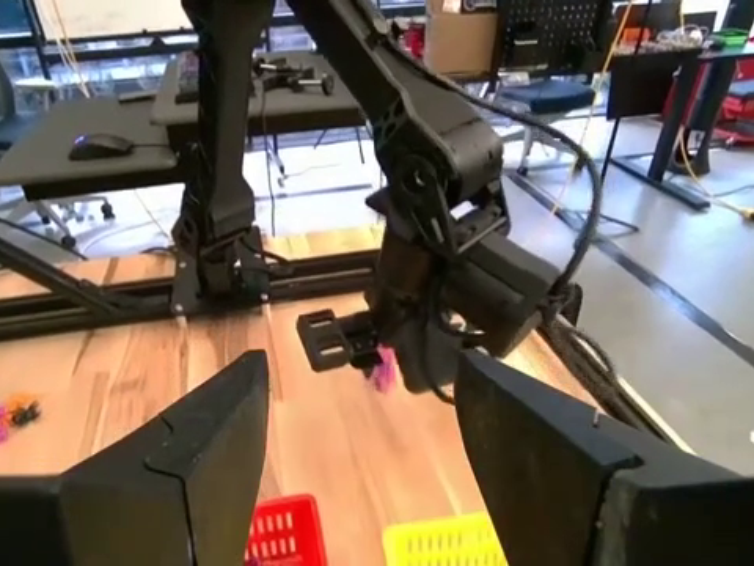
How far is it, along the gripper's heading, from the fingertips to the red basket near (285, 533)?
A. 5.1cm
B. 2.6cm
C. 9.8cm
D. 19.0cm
D
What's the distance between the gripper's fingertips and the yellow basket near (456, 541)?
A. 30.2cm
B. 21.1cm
A
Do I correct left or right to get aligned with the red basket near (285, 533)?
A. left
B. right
A
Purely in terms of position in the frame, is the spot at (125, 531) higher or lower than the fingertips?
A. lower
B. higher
A
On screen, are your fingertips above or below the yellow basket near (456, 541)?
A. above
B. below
A
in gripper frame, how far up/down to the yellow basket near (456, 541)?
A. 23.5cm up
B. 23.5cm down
B
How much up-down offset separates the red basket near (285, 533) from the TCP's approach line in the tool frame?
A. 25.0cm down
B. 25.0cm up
A
